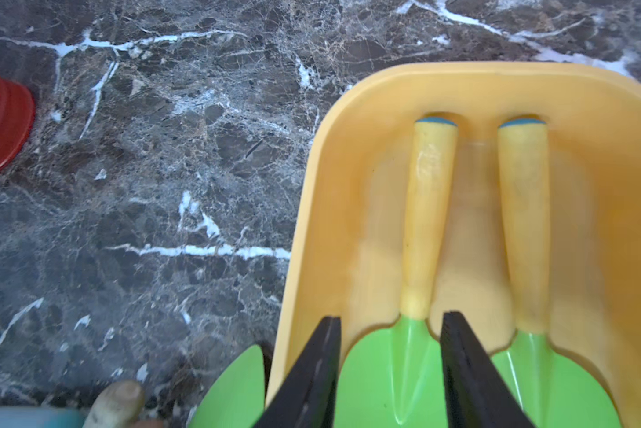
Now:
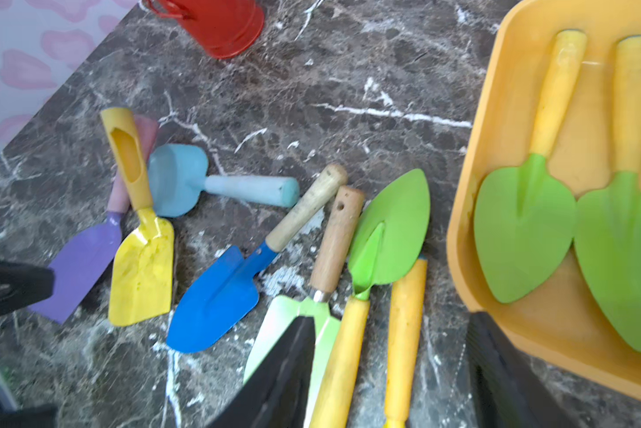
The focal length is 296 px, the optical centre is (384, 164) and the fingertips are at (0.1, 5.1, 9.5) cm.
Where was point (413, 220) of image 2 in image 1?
out of view
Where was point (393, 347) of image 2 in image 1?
out of view
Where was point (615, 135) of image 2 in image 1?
[511, 275]
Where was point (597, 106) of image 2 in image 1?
[486, 210]
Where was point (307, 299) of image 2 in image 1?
out of view
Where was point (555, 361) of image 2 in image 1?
out of view
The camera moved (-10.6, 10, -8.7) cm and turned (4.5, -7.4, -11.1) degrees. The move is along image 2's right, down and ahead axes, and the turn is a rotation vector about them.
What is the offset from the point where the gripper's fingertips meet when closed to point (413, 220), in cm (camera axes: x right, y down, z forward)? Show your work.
Same point in image 1: out of view, so can't triangulate
Depth by eye ≈ 23.2 cm
Right of the camera ≈ 2.3 cm
Down from the camera ≈ 4.1 cm
From the fingertips = (right, down, depth) - fingertips = (2.3, 4.1, 23.2) - (0.1, 5.1, 9.5) = (2.2, -1.0, 13.7) cm
Between the fingers? no
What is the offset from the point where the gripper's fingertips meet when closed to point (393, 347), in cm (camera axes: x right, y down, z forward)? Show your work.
Same point in image 1: out of view, so can't triangulate
Depth by eye ≈ 21.0 cm
Right of the camera ≈ 0.6 cm
Down from the camera ≈ 12.1 cm
From the fingertips = (right, down, depth) - fingertips = (0.6, 12.1, 21.0) - (0.1, 5.1, 9.5) = (0.5, 7.0, 11.5) cm
Between the fingers? no
